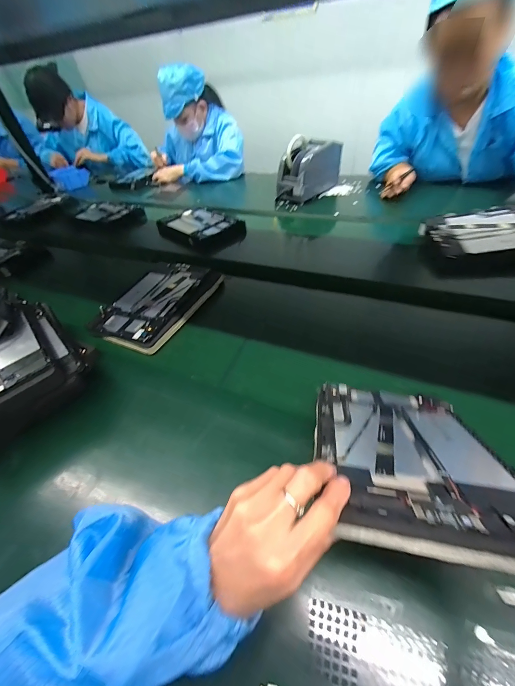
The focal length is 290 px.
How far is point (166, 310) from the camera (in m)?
0.586
